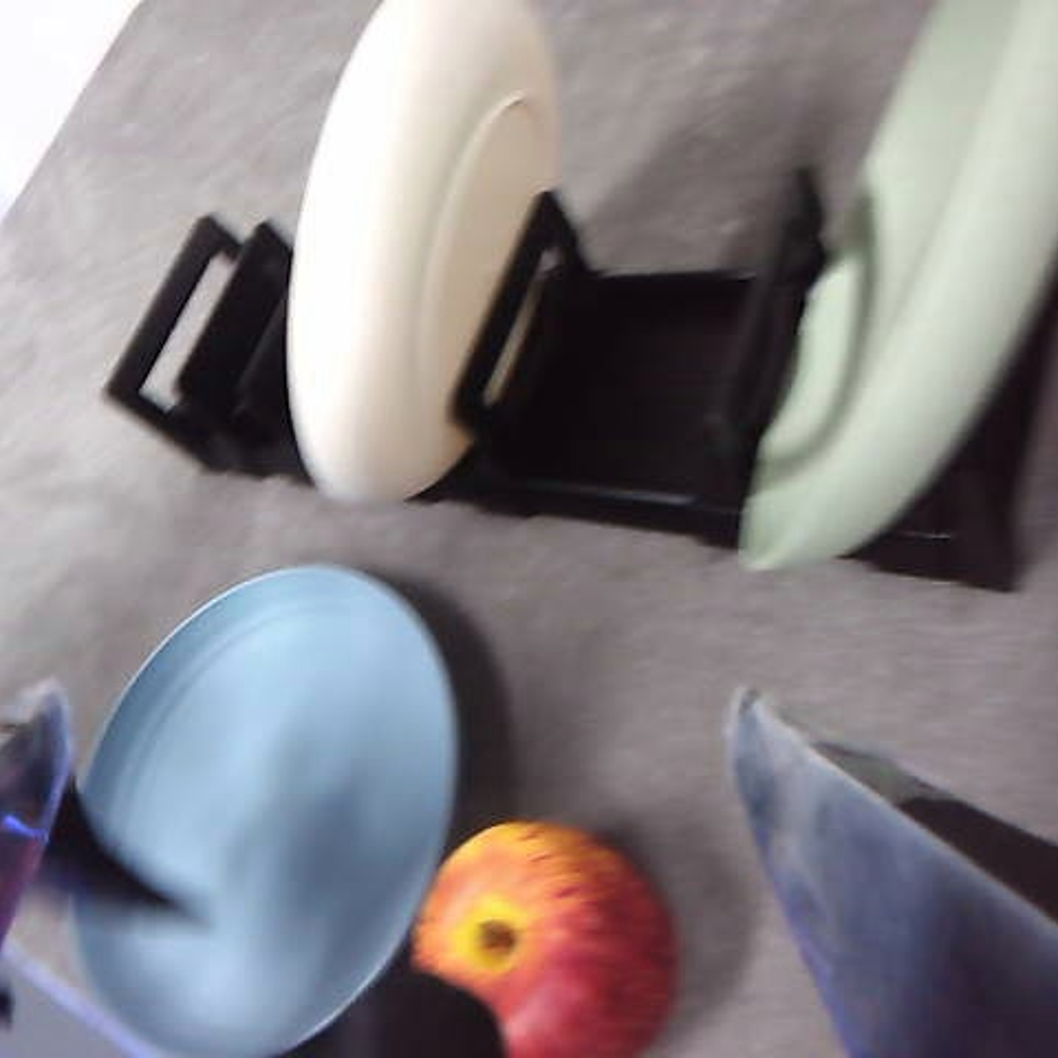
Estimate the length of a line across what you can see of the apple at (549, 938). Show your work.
Physical size ~ 7.7 cm
Endpoints: (413, 938), (675, 938)
Size in pixels = 675 - 413 = 262 px
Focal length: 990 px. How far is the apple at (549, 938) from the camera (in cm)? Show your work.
Depth = focal length * physical size / size in pixels = 990 * 7.7 / 262 = 29.1 cm
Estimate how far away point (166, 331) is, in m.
0.526
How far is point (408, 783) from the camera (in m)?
0.383
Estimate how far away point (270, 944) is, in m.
0.390
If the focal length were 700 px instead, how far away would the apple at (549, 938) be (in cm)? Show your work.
Depth = focal length * physical size / size in pixels = 700 * 7.7 / 262 = 20.6 cm
